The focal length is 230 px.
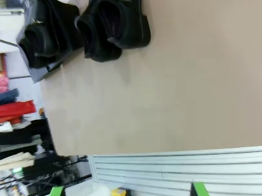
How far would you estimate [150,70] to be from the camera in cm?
56.7

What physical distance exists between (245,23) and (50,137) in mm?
2152

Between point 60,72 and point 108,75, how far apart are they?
1.122ft

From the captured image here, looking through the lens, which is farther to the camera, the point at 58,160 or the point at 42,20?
the point at 58,160

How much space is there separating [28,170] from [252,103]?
10.328ft

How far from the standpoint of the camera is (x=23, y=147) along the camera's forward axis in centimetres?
200.8

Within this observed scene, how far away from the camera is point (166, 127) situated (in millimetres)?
553

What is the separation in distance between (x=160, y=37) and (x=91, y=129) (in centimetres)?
44.1

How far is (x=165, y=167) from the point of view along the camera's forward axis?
76.1cm

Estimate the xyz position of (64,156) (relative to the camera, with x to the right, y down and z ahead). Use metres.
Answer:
(-1.002, 0.877, 3.302)

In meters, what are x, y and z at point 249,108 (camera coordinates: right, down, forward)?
(0.218, 0.015, 0.390)

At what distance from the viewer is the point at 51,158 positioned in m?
3.21

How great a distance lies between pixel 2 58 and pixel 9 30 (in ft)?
10.48

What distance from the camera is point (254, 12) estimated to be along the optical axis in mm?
354

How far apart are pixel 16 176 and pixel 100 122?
8.608 ft

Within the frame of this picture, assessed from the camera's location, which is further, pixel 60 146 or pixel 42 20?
pixel 60 146

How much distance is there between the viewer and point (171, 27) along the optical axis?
50.0 centimetres

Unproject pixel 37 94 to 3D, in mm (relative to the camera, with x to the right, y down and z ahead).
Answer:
(-1757, -88, 4147)

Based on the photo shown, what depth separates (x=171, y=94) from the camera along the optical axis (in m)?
0.53

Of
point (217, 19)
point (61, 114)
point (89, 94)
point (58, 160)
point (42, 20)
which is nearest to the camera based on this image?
point (217, 19)

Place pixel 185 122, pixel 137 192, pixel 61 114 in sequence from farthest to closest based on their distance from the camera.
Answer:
pixel 61 114 → pixel 137 192 → pixel 185 122

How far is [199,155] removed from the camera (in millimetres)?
645

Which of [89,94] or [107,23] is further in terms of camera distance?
[89,94]
